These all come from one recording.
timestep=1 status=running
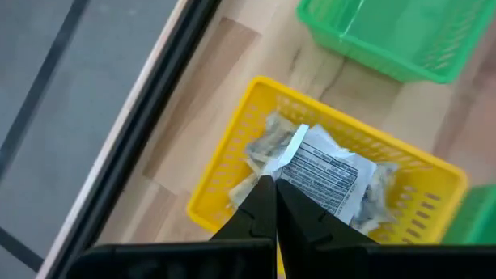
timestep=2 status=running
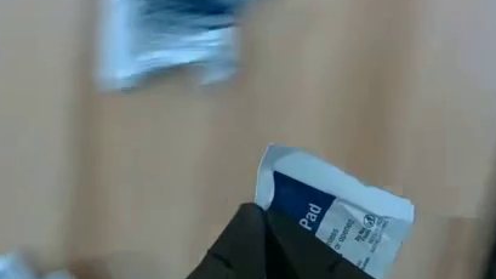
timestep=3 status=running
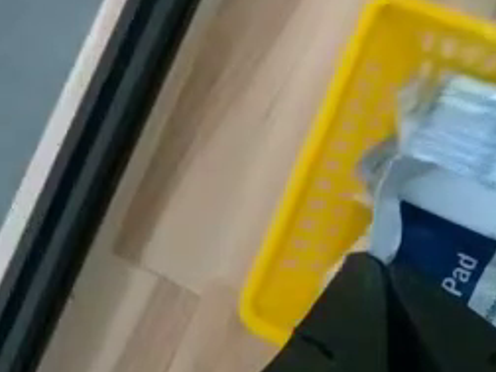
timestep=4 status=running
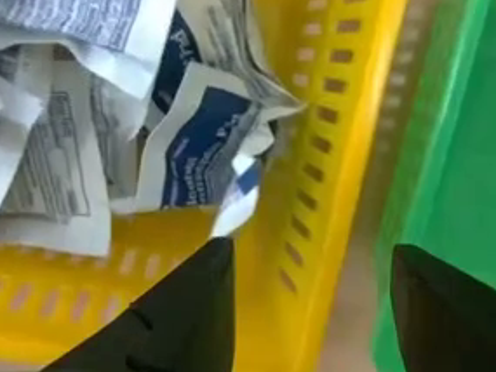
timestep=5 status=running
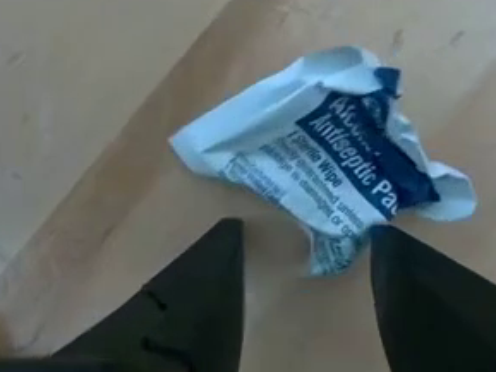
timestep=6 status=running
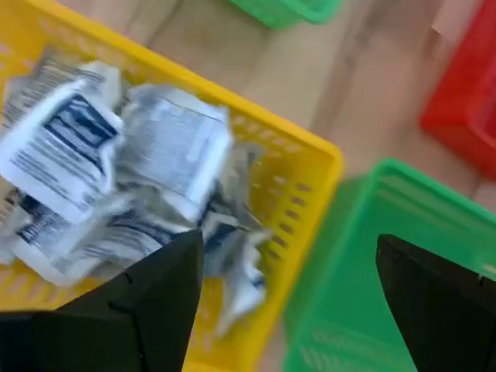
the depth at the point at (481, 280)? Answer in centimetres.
Close to 7.0 centimetres.

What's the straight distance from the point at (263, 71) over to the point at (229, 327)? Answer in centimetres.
Somewhere around 14.4 centimetres.

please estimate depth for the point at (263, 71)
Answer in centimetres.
Maybe 19.9 centimetres.

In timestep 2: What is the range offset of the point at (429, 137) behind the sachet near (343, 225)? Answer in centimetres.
Roughly 6.8 centimetres.

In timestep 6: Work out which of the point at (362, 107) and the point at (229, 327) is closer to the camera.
The point at (229, 327) sits closer.

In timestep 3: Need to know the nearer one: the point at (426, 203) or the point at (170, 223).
That would be the point at (426, 203).

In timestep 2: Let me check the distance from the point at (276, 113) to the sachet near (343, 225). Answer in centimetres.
I get 5.8 centimetres.

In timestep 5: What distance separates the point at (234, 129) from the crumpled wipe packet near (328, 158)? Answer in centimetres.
Straight line: 1.8 centimetres.

